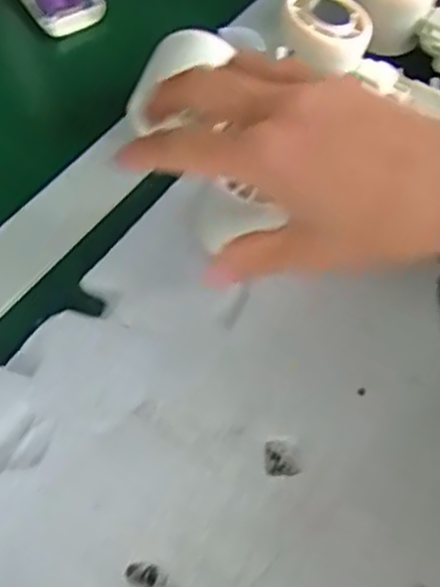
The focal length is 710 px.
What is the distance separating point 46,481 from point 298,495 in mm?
111

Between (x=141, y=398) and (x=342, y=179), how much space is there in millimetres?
149

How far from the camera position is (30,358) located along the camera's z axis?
1.171 ft

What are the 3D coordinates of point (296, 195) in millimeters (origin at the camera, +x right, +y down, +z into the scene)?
(30, -38, 269)

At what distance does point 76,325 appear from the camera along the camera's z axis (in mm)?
362

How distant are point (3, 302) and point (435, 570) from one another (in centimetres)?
24.5

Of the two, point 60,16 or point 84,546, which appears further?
point 60,16

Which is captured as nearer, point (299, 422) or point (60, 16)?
point (299, 422)

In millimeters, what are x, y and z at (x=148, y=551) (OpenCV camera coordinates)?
(-30, 109, 316)

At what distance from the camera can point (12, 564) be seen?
12.26 inches

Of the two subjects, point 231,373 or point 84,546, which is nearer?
point 84,546

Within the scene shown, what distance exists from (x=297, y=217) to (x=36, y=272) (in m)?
0.169

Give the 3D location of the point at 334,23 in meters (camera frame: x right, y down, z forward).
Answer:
(0.068, -0.160, 0.406)

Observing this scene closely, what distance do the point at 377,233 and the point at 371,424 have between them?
11.1cm

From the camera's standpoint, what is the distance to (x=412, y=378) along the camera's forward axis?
1.132 ft

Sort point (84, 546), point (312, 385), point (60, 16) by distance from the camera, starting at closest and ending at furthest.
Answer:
point (84, 546) → point (312, 385) → point (60, 16)

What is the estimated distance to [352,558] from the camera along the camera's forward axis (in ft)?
1.026

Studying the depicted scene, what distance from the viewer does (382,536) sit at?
31.6cm

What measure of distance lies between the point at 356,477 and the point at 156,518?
91mm

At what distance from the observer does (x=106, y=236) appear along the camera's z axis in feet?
1.261

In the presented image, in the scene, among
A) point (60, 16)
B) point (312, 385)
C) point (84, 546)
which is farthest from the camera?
point (60, 16)

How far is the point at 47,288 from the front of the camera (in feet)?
1.253

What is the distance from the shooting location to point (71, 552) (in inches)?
12.38
